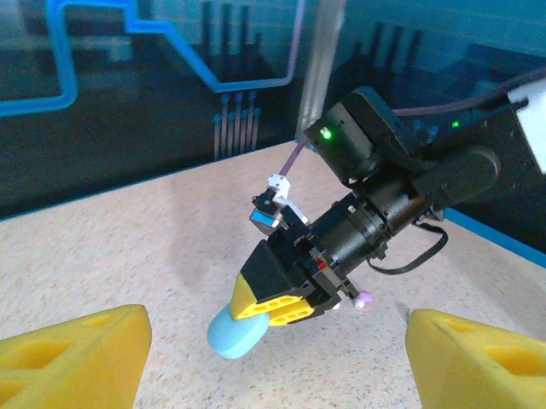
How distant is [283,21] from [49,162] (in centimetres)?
52.0

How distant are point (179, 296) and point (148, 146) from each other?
1.070 feet

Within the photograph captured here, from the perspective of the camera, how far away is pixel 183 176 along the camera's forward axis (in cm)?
64.3

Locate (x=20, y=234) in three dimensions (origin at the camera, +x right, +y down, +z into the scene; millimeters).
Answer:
(-350, 43, 455)

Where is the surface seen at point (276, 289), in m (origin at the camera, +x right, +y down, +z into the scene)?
(0.003, 0.069, 0.269)

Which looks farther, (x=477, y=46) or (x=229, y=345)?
(x=477, y=46)

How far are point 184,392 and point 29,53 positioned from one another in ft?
1.513

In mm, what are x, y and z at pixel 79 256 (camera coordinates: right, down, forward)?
(-255, 70, 435)

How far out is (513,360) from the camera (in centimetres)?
6.6

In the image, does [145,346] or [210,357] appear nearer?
[145,346]

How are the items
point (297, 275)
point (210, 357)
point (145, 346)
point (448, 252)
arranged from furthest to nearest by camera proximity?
point (448, 252) → point (210, 357) → point (297, 275) → point (145, 346)

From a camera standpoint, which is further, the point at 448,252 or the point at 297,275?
the point at 448,252

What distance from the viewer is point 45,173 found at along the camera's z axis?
0.513m

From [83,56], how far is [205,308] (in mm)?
397

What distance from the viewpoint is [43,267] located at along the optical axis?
413 millimetres

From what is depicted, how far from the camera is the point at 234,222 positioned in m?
0.540

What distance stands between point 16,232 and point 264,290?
15.70 inches

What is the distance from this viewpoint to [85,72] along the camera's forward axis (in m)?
0.487

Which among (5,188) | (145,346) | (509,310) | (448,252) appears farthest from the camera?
(448,252)

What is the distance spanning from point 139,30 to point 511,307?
683 mm

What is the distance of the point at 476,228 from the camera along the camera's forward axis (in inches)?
25.25

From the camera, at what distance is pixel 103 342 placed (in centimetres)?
7.0

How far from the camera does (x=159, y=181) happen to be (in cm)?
61.9
